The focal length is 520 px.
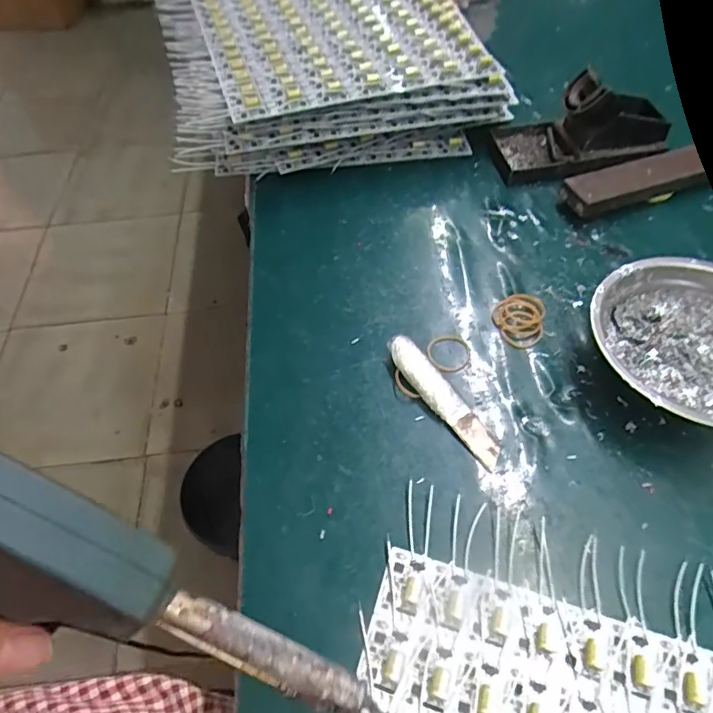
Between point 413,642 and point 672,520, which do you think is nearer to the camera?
point 413,642

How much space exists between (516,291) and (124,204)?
54.98 inches

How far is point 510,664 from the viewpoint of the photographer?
0.25 metres

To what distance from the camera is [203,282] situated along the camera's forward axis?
138.8 cm

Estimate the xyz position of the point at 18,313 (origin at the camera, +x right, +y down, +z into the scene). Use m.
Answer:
(-0.846, -0.107, 1.291)

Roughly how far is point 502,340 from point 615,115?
23.0 centimetres

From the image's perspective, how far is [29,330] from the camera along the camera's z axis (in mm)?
1307

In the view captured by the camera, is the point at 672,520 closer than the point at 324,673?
No

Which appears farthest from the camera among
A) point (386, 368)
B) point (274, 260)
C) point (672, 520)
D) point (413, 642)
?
point (274, 260)

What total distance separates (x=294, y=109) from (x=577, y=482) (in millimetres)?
353

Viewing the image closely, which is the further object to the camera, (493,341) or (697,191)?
(697,191)

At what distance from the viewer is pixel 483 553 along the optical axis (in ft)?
0.91

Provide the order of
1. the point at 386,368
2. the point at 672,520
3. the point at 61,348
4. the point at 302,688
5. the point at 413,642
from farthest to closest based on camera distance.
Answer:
the point at 61,348
the point at 386,368
the point at 672,520
the point at 413,642
the point at 302,688

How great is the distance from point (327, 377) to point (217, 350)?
991 mm

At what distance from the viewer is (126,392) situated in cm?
132.9

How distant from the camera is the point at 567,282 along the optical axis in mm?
390

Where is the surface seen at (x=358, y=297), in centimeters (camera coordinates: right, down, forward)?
(0.2, -4.5, 38.9)

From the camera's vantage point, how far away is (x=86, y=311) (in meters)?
1.31

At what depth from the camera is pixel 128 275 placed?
1398 mm

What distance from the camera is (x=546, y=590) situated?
266 millimetres

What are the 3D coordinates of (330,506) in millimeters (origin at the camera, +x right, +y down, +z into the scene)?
(-15, 87, 299)

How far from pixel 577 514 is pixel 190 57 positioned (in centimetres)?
48.5

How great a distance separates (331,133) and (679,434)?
35.2cm
